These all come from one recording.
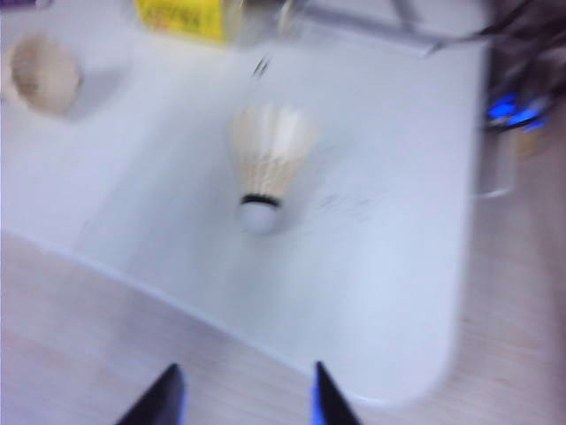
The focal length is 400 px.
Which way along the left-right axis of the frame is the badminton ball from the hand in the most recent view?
left
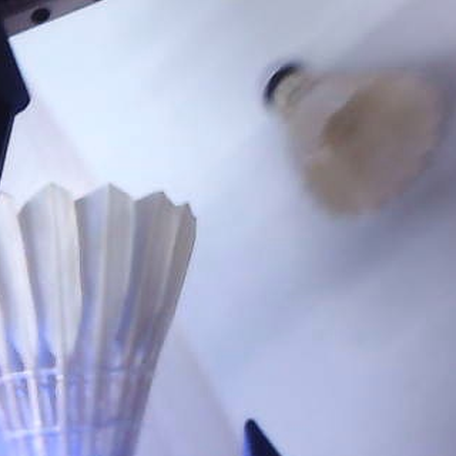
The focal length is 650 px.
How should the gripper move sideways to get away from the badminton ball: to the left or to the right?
left
